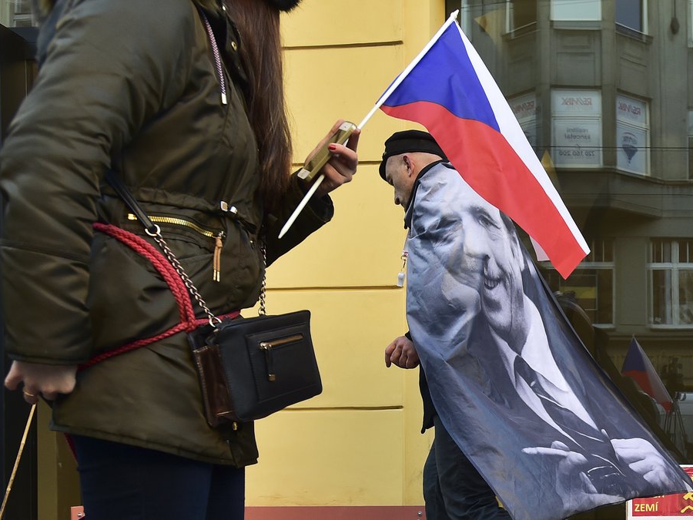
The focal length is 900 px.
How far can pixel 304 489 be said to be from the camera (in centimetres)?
450

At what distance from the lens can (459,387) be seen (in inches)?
128

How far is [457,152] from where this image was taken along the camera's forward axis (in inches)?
106

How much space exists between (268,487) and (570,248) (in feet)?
8.26

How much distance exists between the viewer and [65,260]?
1410mm

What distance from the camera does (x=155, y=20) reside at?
5.11ft

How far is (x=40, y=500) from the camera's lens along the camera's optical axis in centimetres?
462

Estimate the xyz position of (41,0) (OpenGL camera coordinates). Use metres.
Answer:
(-0.58, 0.49, -1.69)

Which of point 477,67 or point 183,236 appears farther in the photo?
point 477,67

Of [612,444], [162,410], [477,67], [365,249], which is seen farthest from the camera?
[365,249]

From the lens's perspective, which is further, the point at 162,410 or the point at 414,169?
the point at 414,169

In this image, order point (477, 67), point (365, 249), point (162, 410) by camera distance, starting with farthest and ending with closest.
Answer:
point (365, 249), point (477, 67), point (162, 410)

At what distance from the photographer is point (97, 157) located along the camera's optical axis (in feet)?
4.76

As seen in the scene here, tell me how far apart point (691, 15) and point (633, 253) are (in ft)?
4.15

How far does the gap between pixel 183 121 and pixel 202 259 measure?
0.25 meters

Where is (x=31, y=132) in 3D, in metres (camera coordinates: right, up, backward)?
(-0.50, 0.20, -1.43)

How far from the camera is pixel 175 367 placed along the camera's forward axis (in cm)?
158

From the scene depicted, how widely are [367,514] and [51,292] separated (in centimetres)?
332

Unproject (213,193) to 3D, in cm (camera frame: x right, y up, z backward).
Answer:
(-25, 12, -169)

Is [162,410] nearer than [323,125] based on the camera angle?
Yes

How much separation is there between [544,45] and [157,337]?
3656mm

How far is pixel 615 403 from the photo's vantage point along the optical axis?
3352 mm

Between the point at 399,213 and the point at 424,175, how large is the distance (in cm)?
99
